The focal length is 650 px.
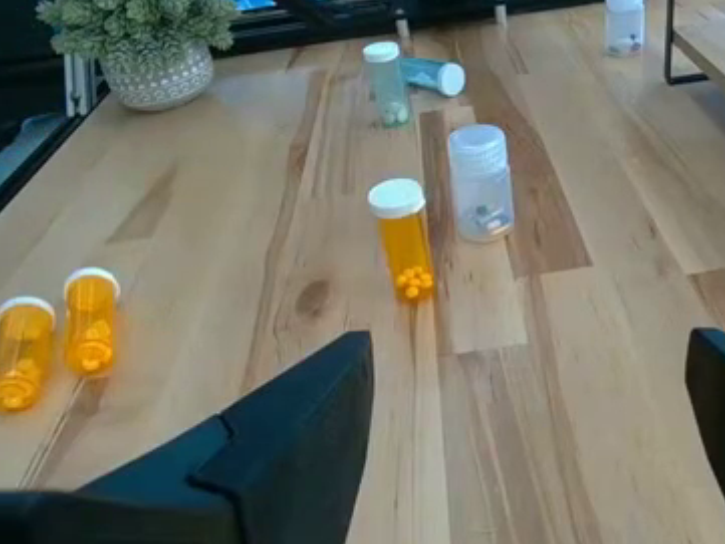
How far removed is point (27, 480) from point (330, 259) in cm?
17.7

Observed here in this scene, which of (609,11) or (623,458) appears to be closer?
(623,458)

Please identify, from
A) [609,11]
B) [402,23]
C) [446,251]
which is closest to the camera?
[446,251]

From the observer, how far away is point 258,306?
0.373 metres

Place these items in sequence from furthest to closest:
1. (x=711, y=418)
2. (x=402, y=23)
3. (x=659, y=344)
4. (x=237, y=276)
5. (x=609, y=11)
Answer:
(x=402, y=23) > (x=609, y=11) > (x=237, y=276) > (x=659, y=344) > (x=711, y=418)

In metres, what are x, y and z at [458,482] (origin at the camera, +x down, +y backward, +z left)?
(0.082, -0.255, -0.038)

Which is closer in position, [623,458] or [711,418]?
[711,418]

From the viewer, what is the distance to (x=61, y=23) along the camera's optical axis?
1.899 feet

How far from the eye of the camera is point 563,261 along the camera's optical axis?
1.132 ft

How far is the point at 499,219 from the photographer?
36.8 centimetres

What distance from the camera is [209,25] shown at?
594 mm

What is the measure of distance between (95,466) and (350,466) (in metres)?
0.248

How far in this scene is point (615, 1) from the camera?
53.4cm

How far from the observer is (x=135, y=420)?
0.324 metres

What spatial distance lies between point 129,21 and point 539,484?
1.631 ft

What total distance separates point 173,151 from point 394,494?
15.45 inches

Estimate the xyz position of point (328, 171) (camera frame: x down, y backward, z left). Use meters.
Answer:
(-0.073, -0.482, 0.023)

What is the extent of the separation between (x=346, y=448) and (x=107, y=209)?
0.453 metres

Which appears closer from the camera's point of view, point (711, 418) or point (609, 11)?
point (711, 418)

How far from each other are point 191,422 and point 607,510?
186 millimetres

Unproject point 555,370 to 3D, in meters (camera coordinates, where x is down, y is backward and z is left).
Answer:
(0.045, -0.287, -0.088)

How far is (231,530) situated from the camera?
0.061 metres

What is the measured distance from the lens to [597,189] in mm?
393
